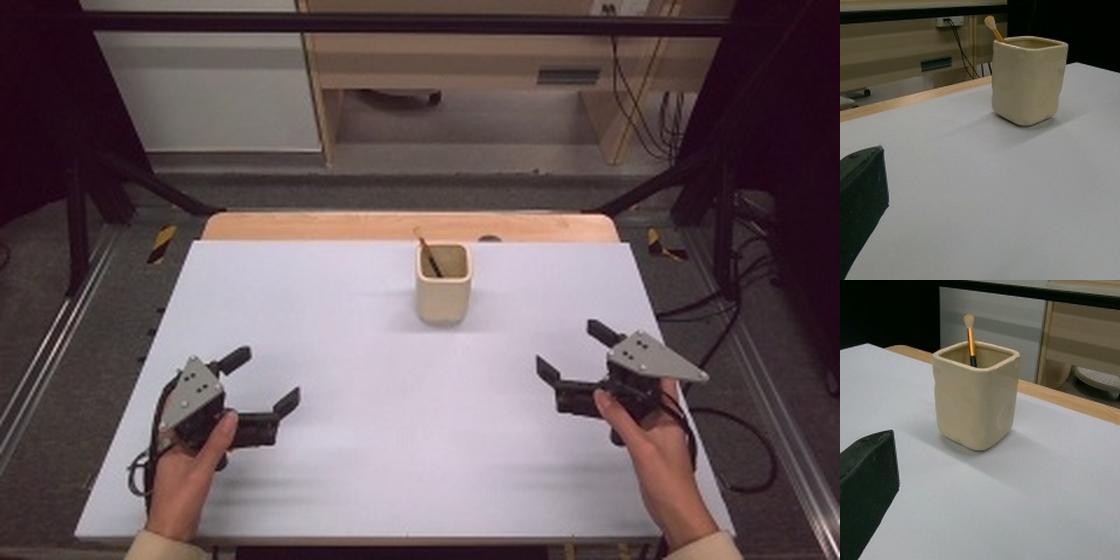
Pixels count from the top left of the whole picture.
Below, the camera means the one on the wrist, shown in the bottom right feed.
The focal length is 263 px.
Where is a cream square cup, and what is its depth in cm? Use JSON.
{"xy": [977, 393], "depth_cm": 26.5}
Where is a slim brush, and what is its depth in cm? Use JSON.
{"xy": [970, 338], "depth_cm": 32.4}
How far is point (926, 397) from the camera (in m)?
0.431
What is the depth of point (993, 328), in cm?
160.9
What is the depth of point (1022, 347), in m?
1.551
